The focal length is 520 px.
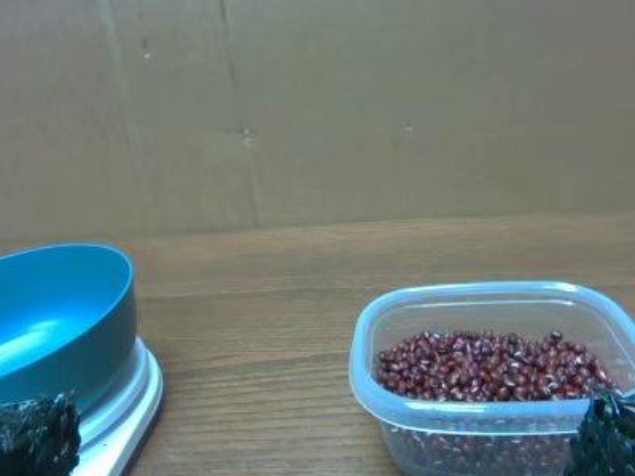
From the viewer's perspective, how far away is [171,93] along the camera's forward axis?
0.599 meters

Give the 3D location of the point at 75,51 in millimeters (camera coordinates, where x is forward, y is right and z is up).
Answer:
(593, -276, 213)

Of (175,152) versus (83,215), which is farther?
(83,215)

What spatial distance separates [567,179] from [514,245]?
11.8 cm

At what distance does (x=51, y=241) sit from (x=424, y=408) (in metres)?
0.618

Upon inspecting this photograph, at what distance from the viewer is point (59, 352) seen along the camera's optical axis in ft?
0.926

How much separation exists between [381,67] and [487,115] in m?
0.129

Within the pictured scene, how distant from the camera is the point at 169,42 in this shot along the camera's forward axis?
574 millimetres

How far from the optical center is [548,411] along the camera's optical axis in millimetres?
238

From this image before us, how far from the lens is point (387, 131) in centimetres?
58.6

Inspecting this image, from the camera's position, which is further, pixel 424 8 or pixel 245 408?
pixel 424 8

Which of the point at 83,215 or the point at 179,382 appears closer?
the point at 179,382

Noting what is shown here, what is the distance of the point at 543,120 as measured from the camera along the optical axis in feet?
1.829

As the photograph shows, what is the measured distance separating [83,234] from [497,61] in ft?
1.827

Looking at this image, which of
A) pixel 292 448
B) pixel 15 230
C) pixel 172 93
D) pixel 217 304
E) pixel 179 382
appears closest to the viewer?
pixel 292 448

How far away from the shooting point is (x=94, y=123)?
62.7 cm

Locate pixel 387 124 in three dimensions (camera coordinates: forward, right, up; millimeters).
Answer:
(583, 79, 128)

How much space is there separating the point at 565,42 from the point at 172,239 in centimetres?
50.0

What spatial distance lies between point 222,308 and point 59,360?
21.5 cm

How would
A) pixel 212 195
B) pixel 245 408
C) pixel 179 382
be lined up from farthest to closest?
pixel 212 195
pixel 179 382
pixel 245 408

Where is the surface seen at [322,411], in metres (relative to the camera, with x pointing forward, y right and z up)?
(0.355, 0.003, -0.119)

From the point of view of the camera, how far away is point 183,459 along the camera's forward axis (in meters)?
0.333

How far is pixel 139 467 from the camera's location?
0.331 metres
